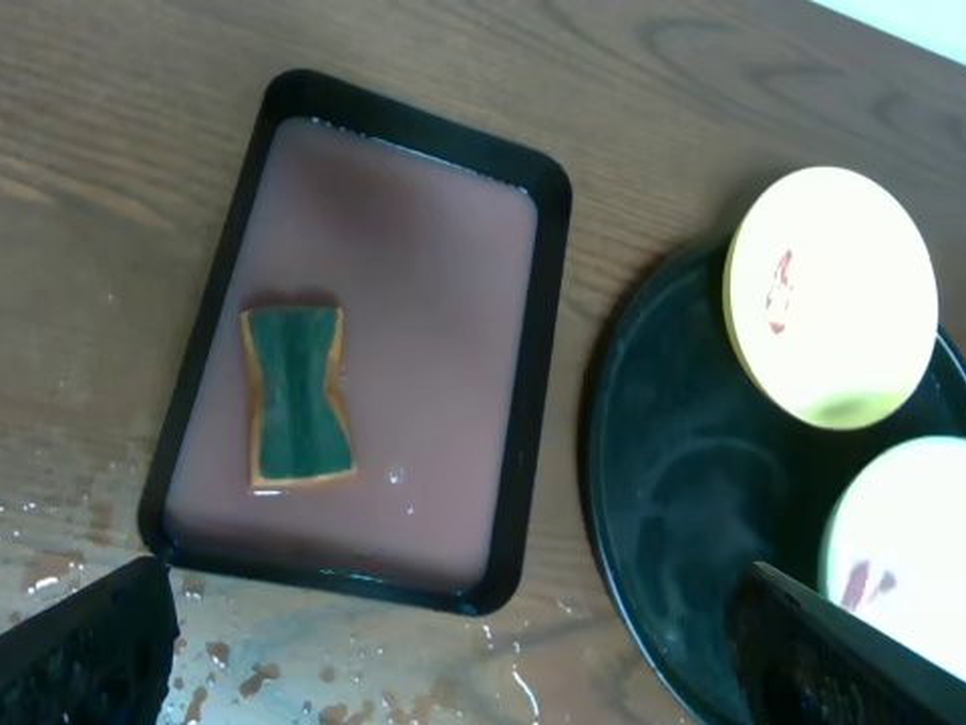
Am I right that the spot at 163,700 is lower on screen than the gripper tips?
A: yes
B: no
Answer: A
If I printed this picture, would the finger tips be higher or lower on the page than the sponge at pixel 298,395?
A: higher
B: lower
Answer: B
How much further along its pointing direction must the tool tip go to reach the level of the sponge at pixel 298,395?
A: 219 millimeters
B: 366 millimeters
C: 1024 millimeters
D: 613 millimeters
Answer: A
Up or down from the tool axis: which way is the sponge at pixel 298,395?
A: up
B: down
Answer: B
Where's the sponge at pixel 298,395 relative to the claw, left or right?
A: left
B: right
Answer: A
